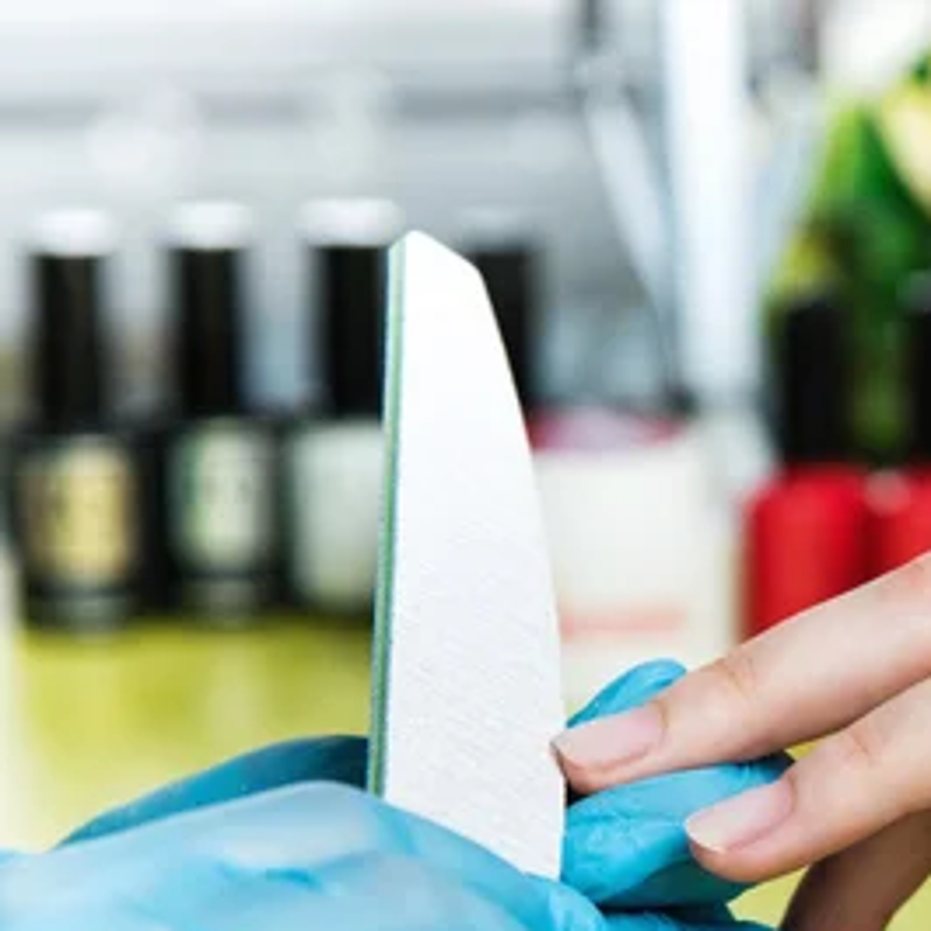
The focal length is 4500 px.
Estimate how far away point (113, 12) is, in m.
1.208
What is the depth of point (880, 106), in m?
1.008
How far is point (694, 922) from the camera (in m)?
0.620
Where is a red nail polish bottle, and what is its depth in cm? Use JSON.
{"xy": [810, 477], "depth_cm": 95.4}
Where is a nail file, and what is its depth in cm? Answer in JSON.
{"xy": [460, 575], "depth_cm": 59.7}
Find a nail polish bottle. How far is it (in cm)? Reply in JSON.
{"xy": [215, 435], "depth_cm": 97.8}
